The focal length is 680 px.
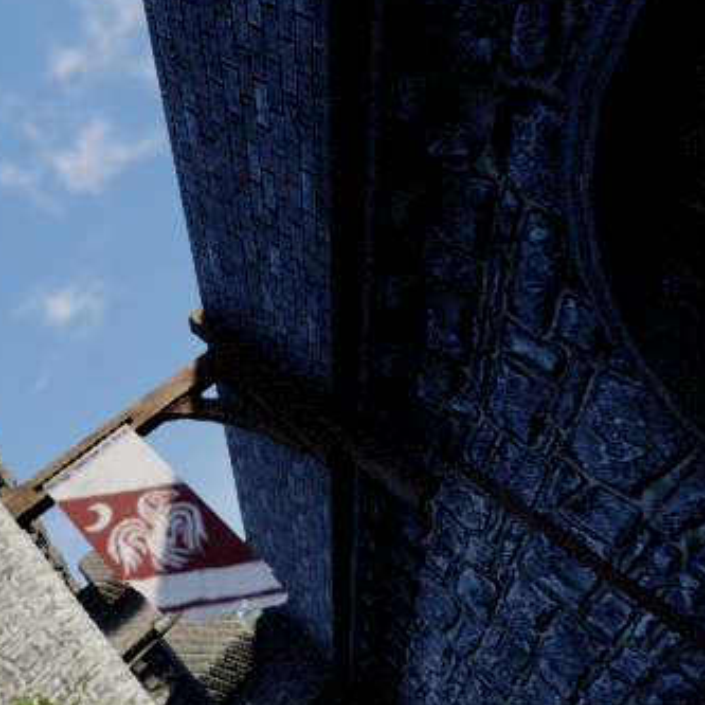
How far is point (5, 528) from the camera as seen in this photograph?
61.2ft

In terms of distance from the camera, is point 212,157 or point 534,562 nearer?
point 212,157

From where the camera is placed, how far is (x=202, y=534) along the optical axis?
23.1ft

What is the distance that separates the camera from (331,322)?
23.1 ft

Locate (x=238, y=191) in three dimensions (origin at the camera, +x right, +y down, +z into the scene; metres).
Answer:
(-1.22, -1.72, 6.95)

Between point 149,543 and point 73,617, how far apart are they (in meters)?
12.3

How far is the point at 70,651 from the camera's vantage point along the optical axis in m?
16.6

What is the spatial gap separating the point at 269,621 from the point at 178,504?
974 cm

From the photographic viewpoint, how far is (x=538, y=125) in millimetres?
4700

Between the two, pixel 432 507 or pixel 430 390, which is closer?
pixel 430 390

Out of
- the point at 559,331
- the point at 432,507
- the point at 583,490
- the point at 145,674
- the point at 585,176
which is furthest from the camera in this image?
the point at 145,674

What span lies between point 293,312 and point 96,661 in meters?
13.0

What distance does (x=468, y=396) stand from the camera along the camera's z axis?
23.5 ft

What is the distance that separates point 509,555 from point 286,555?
570 cm

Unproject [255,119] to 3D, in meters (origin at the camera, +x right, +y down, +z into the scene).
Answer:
(-0.91, -2.17, 6.03)

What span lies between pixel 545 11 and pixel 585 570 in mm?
5606

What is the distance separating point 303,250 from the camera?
6.75 meters

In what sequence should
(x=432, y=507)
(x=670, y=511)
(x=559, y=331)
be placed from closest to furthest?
(x=559, y=331) < (x=670, y=511) < (x=432, y=507)

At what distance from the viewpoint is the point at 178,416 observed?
333 inches

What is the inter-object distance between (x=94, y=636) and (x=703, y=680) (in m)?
14.3

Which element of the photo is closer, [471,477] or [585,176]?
[585,176]

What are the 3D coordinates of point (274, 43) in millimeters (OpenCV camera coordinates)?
(-649, -2541, 5260)

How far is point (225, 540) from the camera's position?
702 centimetres
